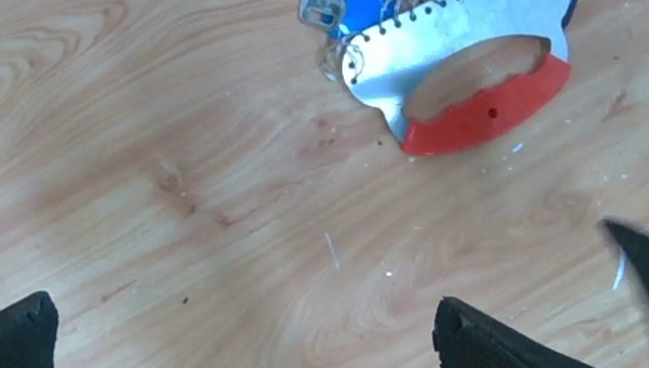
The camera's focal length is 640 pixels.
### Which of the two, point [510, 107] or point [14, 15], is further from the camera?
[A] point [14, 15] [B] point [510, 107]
B

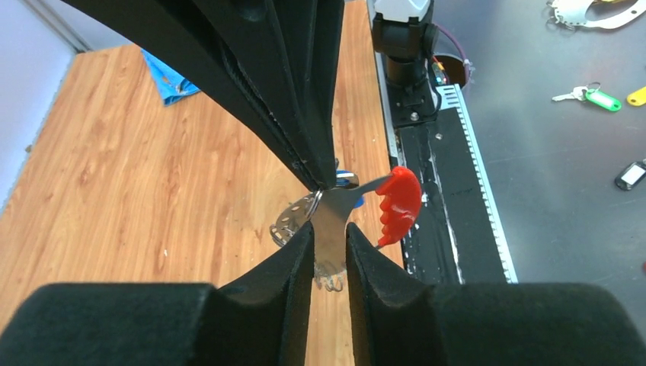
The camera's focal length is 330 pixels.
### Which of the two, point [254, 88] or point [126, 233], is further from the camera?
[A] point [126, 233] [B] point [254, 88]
A

